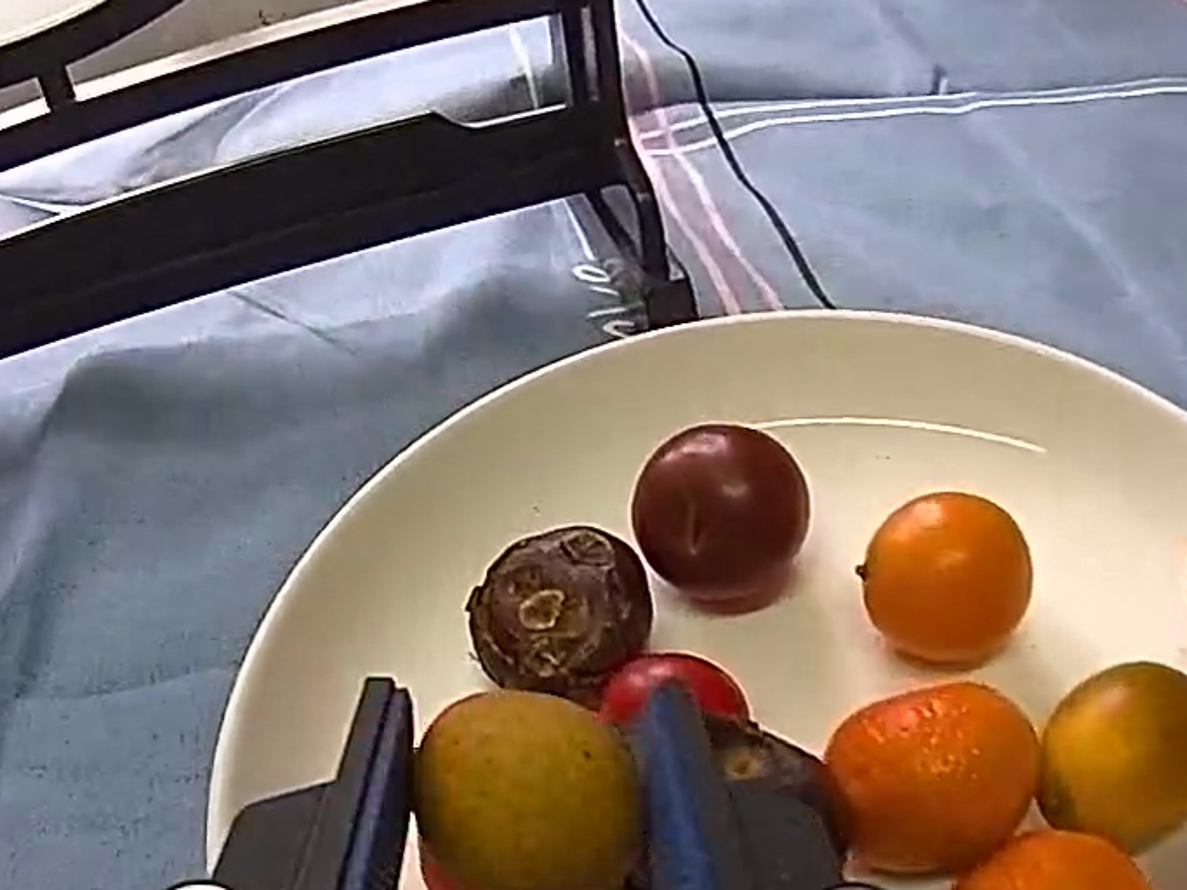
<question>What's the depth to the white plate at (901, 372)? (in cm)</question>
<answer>27.5 cm</answer>
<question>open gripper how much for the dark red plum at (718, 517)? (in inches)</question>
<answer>1.6 in</answer>
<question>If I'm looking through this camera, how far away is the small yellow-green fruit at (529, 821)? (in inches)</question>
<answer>4.1 in</answer>
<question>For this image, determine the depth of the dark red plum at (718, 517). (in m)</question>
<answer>0.235 m</answer>
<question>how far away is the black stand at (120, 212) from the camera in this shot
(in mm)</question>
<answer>338 mm</answer>
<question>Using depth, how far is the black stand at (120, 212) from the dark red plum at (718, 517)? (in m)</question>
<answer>0.228 m</answer>
